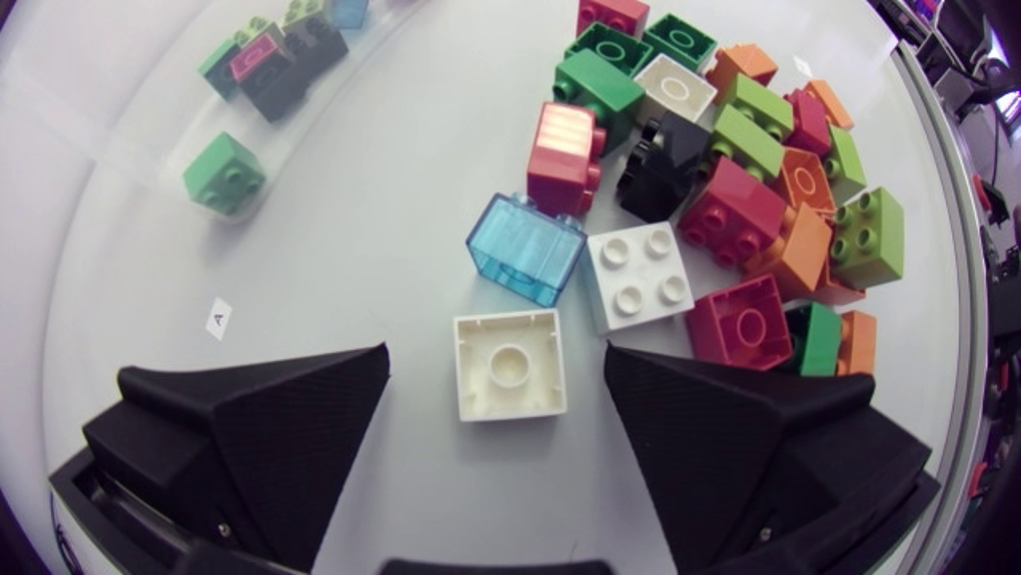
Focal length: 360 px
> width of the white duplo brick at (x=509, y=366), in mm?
Approximately 31mm.
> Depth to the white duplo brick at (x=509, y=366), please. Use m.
The camera is 0.105m from the white duplo brick at (x=509, y=366).
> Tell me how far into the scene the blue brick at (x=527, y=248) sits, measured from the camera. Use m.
0.103m from the camera.
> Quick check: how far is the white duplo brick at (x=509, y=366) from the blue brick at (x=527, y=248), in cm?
approx 3.5cm
